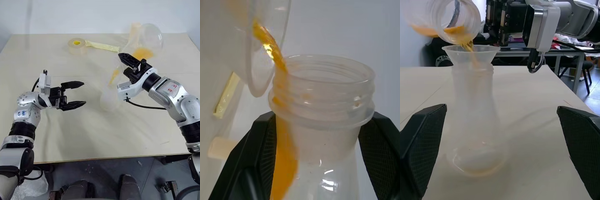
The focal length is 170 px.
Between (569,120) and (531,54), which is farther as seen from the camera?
(531,54)

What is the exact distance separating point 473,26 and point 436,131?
0.144 m

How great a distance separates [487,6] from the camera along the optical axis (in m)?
0.237

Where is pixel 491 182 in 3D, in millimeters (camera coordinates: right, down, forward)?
(-11, 103, 202)

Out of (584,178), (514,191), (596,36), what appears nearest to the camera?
(584,178)

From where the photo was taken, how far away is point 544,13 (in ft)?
0.617

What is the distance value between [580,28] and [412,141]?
29.3 cm

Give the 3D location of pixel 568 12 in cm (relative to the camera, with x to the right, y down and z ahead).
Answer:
(9.8, -12.6, 24.1)

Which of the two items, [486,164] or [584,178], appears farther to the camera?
[486,164]

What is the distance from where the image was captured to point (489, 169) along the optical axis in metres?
0.219

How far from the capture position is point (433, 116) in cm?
7.5

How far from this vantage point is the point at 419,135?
62 millimetres

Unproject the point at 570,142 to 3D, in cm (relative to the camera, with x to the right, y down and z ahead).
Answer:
(3.7, 2.3, 8.9)

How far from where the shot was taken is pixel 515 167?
226 mm

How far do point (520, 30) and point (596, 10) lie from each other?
0.127 m

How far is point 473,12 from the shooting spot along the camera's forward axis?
17.6 centimetres

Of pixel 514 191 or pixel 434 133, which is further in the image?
pixel 514 191

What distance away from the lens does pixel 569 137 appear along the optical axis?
90 mm

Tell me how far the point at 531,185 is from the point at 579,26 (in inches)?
9.61

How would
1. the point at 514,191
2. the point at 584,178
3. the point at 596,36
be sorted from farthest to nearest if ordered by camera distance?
the point at 596,36
the point at 514,191
the point at 584,178

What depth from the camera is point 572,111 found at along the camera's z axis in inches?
3.55

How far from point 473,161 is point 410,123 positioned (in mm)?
175

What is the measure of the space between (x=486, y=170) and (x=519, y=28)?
191 mm
